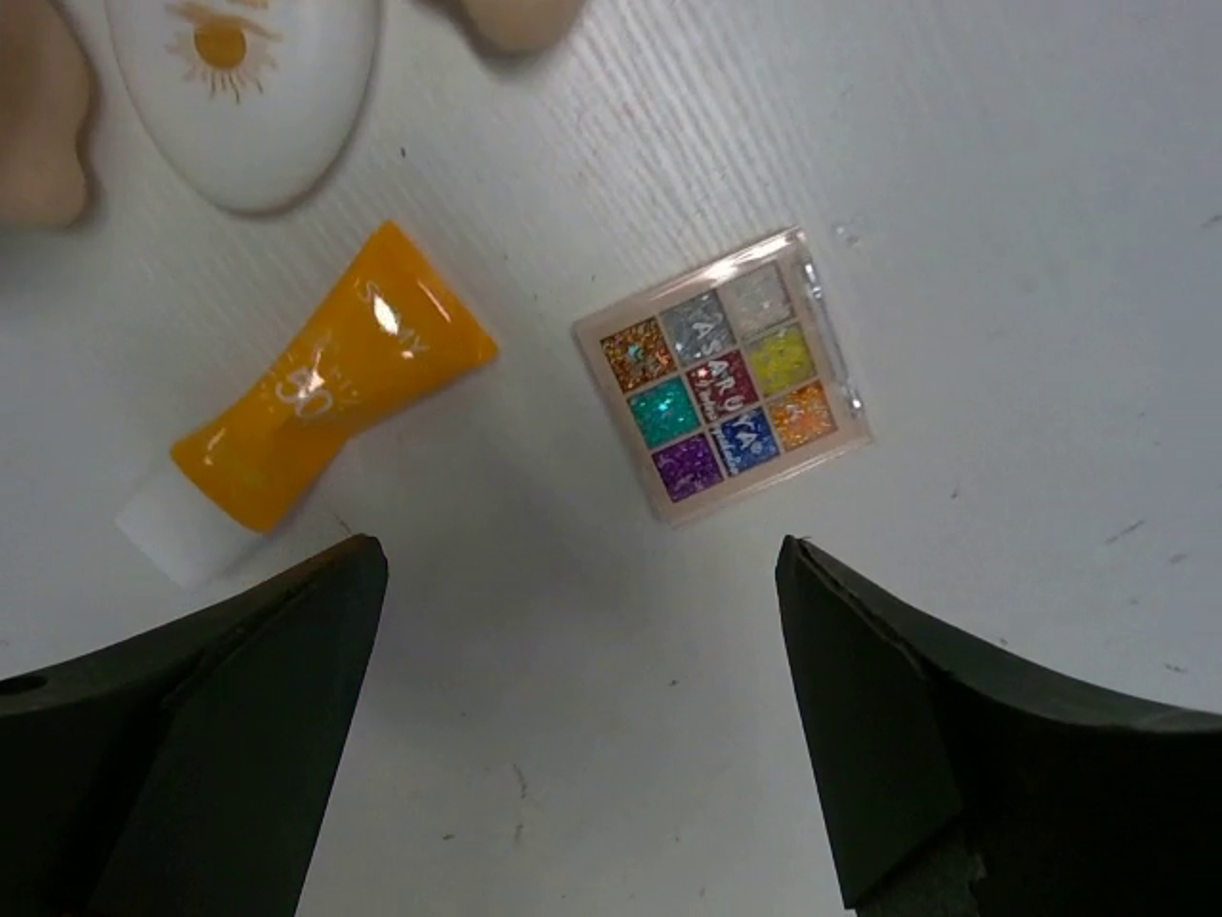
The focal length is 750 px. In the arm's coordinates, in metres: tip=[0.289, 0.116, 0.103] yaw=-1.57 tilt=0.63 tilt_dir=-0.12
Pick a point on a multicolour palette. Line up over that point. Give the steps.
Multicolour palette: pixel (728, 375)
Where the gripper would land: (567, 450)
Error right in the image ≈ 0.048 m
Error up in the image ≈ 0.024 m
Image right, in the arm's axes = (cos(yaw), sin(yaw)) = (cos(-1.57), sin(-1.57)) = (0.001, -1.000)
Image up, in the arm's axes = (-sin(yaw), cos(yaw)) = (1.000, 0.001)
Move = error right · image right + error up · image up = 0.048 · (0.001, -1.000) + 0.024 · (1.000, 0.001) = (0.024, -0.048) m
Goal = tip + move = (0.289, 0.116) + (0.024, -0.048) = (0.313, 0.068) m
Length of the move = √(0.024² + (-0.048)²) = 0.054 m
Lined up before moving (within 0.02 m)? 0.054 ≥ 0.02, so no
